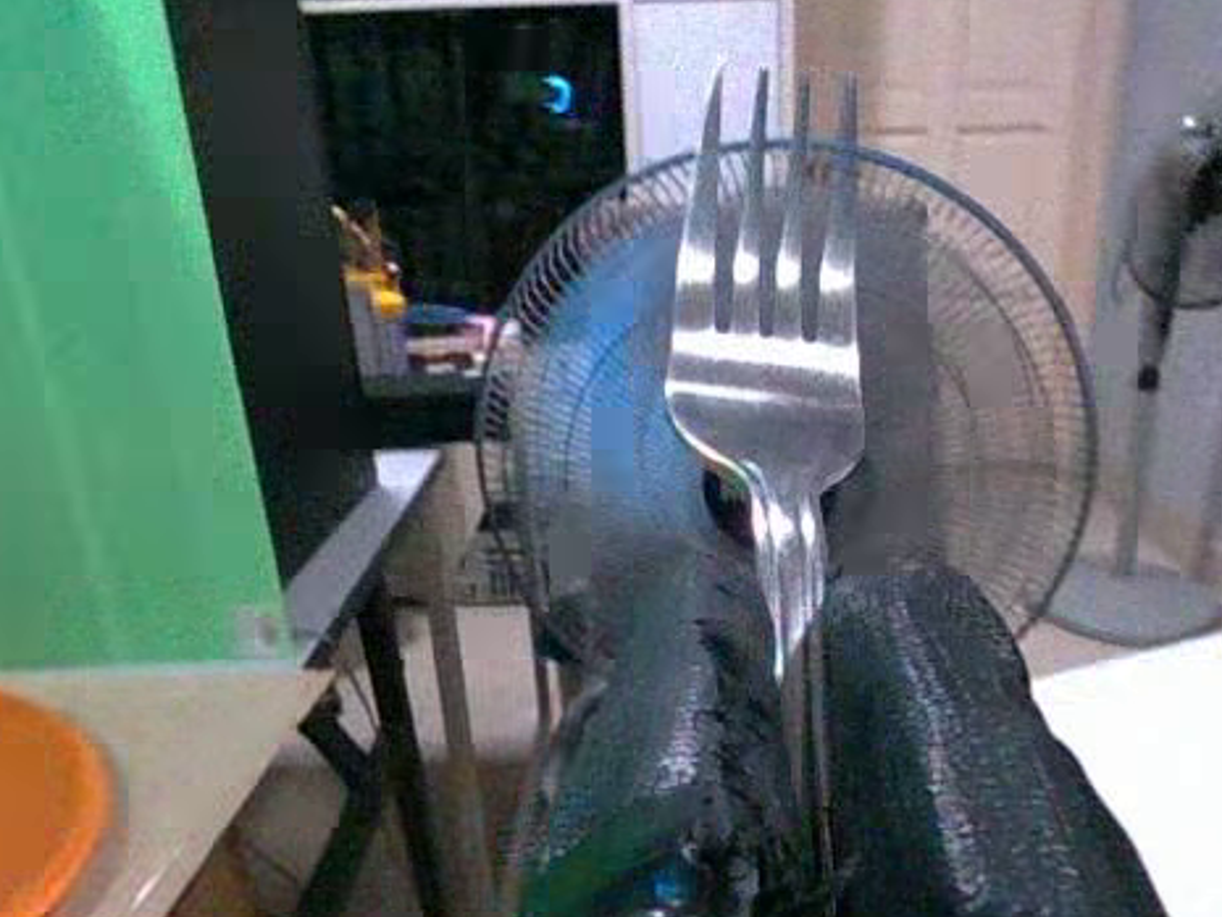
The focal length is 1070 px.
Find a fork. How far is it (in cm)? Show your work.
Location: (766, 403)
Endpoints: (665, 378), (857, 373)
Size in pixels = √((857 − 665)² + (378 − 373)²) = 192 px
Actual size ≈ 2.2 cm
Depth = focal length × actual size / size in pixels = 1070 × 2.2 / 192 = 12.3 cm
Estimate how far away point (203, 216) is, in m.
0.447
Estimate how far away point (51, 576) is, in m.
0.505
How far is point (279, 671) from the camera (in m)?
0.502
